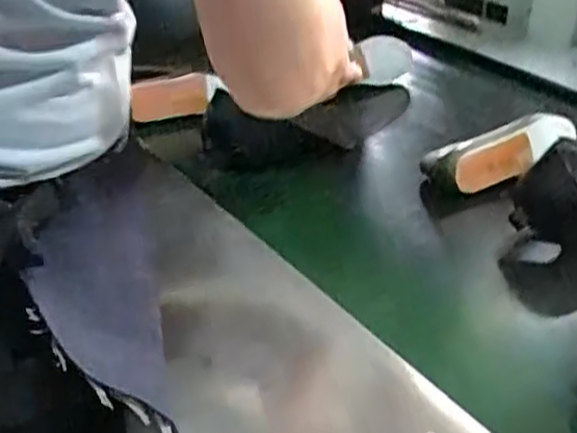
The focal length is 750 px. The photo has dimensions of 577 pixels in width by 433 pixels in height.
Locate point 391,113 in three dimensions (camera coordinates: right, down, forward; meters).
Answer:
(0.185, -0.184, 1.344)

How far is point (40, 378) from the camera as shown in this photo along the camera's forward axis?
533 millimetres

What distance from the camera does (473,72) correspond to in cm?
117.0

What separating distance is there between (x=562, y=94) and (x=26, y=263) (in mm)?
935

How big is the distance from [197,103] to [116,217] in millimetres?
600

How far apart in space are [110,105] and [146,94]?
50.4 centimetres

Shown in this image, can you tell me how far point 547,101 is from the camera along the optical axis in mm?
1151

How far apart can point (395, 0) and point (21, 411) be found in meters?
1.961

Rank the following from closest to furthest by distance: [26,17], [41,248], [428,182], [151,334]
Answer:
[26,17] → [41,248] → [151,334] → [428,182]

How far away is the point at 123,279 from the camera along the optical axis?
54.8cm

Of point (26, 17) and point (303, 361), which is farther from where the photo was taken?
point (303, 361)

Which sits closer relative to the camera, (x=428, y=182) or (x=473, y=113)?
(x=428, y=182)

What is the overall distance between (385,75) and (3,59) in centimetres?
102.8

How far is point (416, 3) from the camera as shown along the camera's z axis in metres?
2.333

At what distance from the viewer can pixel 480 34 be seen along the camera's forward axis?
1.862 metres

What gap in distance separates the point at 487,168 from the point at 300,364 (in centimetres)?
40.5

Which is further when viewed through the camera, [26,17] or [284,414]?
[284,414]

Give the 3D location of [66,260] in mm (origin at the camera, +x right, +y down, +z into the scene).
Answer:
(-148, 30, 507)

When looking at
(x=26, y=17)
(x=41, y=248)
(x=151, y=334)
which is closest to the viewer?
(x=26, y=17)

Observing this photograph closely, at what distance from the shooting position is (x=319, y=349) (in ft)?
2.787

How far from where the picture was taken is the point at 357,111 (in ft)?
4.205

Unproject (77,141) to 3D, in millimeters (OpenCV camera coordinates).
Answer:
(-139, -50, 500)

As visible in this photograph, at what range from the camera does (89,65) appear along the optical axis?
480 mm
